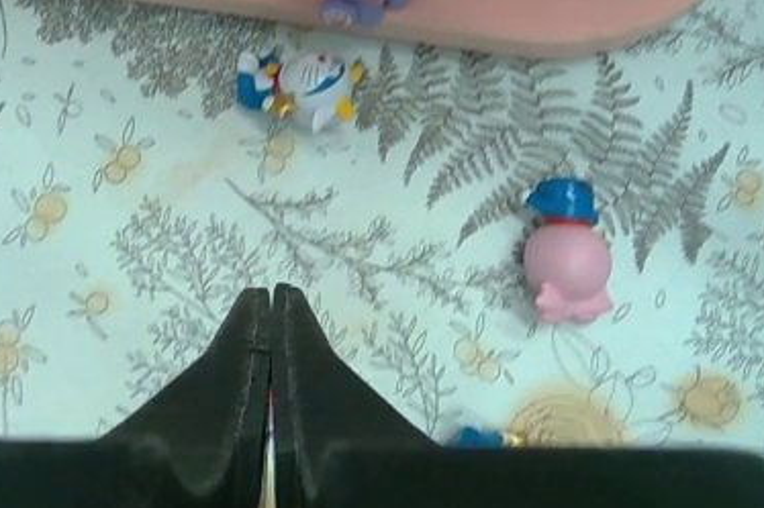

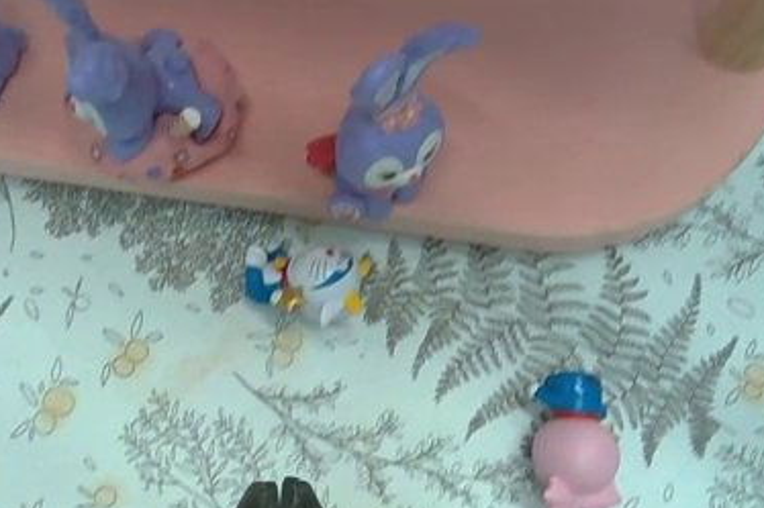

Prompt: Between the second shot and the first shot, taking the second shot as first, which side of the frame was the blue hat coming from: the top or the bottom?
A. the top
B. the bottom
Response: B. the bottom

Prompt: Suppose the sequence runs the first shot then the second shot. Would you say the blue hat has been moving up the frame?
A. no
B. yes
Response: A. no

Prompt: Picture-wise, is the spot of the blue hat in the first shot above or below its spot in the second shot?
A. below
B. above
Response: B. above

